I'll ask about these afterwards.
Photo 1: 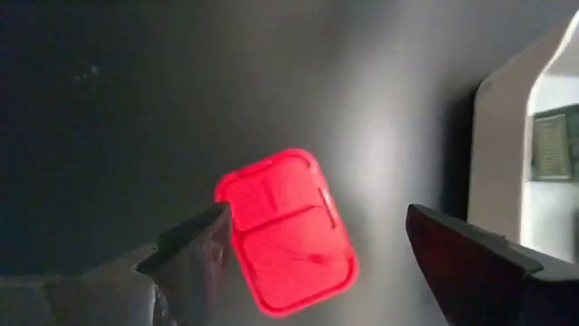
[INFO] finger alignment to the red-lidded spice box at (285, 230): 0.5 in to the left, then 0.5 in down.
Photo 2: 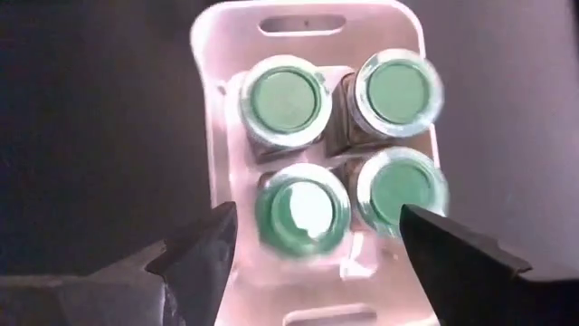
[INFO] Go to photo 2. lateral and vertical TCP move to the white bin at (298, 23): 0.3 in to the left, then 2.9 in up.
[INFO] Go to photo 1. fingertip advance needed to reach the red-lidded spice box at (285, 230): 0.3 in.
